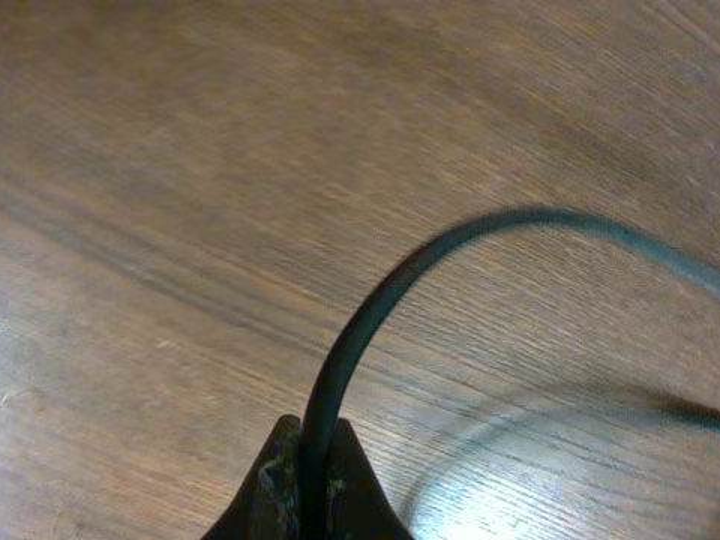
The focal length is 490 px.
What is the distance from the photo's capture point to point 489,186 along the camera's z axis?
0.181 meters

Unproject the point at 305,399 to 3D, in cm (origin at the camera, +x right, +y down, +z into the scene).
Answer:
(-2.1, 4.9, 18.3)

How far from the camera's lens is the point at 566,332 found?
196 mm

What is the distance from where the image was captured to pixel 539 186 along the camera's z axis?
0.185 meters

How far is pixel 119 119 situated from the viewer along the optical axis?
0.515 ft

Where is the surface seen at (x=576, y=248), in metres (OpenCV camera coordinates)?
(0.082, -0.008, 0.191)

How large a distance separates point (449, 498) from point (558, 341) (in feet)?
0.252

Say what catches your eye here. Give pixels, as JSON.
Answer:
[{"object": "cord", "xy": [435, 249]}]

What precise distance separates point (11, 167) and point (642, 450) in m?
0.264

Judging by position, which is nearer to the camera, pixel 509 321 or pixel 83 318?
pixel 83 318

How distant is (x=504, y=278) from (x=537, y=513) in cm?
10.2

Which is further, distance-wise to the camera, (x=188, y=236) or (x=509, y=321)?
(x=509, y=321)

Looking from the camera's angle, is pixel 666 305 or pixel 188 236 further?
pixel 666 305

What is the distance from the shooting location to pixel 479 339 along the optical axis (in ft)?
0.624

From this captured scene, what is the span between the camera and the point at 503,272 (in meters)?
0.187

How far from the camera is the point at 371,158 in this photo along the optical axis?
0.567 ft

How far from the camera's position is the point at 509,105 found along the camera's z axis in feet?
0.584
